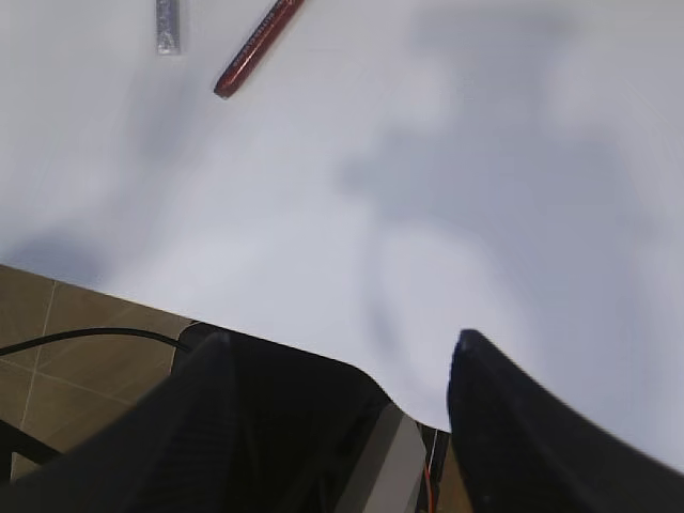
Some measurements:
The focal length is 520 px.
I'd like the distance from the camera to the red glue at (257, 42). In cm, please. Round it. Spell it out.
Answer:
thirty-seven centimetres
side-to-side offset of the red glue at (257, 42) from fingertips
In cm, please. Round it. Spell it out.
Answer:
left five centimetres
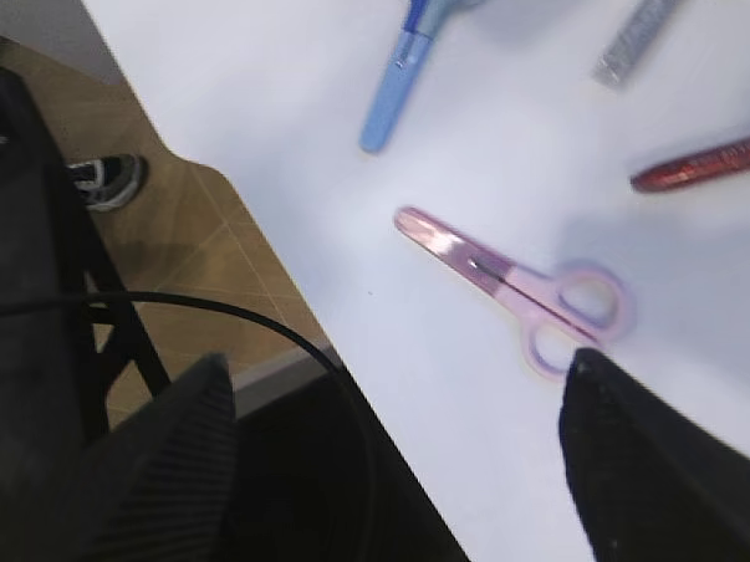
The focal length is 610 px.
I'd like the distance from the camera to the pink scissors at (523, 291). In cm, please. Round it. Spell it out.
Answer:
twenty-eight centimetres
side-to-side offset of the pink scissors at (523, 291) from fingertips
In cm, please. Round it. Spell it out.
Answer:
right six centimetres
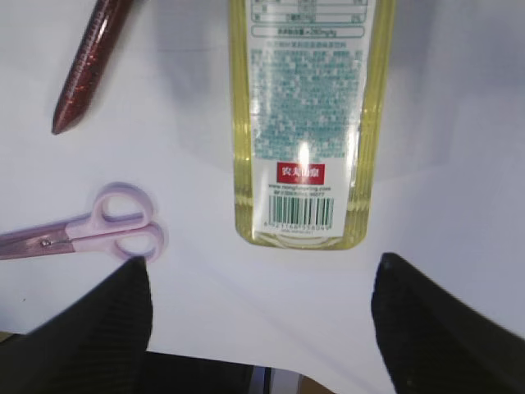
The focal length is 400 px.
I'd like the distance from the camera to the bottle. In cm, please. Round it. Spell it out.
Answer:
fourteen centimetres
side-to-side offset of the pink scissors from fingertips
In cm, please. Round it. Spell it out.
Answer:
left ten centimetres
